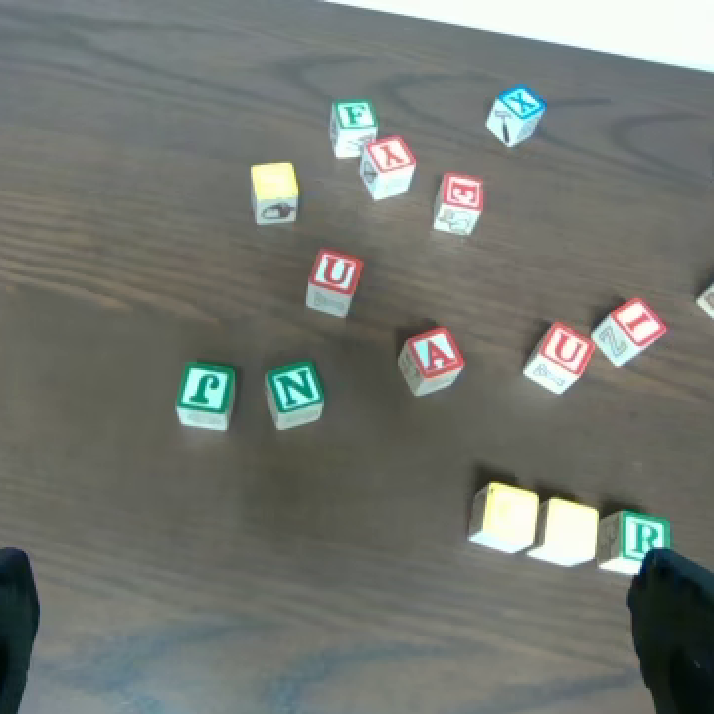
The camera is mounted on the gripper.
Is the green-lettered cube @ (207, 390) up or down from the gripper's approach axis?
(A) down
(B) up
A
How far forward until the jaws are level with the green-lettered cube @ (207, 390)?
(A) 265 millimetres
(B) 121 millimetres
A
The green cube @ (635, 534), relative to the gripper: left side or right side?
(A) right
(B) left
A
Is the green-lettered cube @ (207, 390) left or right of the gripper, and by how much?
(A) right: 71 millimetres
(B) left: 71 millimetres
B
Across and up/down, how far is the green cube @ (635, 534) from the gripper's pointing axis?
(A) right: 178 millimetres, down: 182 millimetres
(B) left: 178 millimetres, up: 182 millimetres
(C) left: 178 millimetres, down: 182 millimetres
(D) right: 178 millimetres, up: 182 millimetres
A
